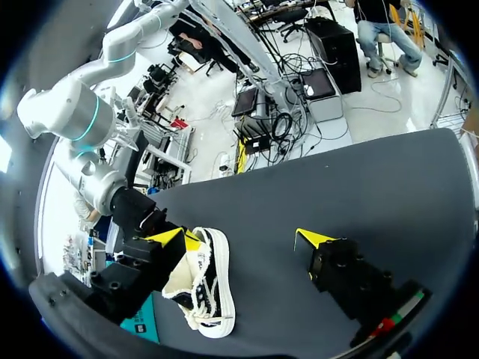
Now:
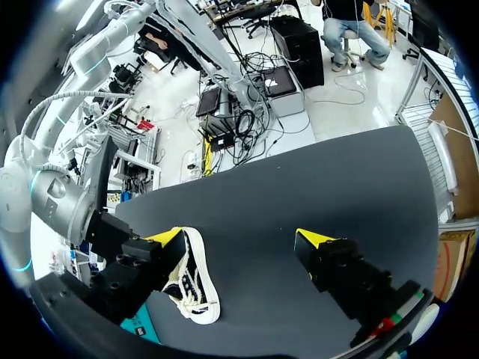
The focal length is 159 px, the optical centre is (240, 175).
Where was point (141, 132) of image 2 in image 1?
[174, 130]
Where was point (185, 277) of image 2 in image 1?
[200, 286]
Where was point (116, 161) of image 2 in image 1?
[146, 157]
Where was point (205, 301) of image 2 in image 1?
[219, 315]
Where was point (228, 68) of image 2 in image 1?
[266, 67]
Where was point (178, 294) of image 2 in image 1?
[188, 304]
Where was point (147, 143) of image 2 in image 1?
[180, 142]
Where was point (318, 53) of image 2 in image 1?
[355, 56]
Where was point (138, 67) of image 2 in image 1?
[173, 68]
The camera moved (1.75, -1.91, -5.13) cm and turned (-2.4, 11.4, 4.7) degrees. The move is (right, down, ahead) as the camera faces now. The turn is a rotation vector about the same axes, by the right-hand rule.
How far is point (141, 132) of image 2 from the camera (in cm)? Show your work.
Match in image 1: (174, 130)
Lens distortion: too large to triangulate
Depth by eye ≈ 167.0 cm
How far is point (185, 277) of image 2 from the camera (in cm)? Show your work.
Match in image 1: (200, 286)
Lens distortion: too large to triangulate
Depth by eye ≈ 25.3 cm
